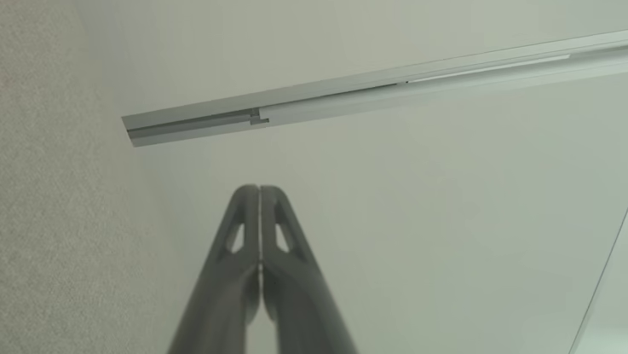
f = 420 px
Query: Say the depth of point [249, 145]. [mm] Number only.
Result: 779
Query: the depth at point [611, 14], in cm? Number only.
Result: 72
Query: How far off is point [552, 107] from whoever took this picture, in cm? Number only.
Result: 82
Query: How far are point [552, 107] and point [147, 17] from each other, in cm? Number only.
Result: 73
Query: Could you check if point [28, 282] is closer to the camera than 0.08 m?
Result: Nope.
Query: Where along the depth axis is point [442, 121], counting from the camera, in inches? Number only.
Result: 32
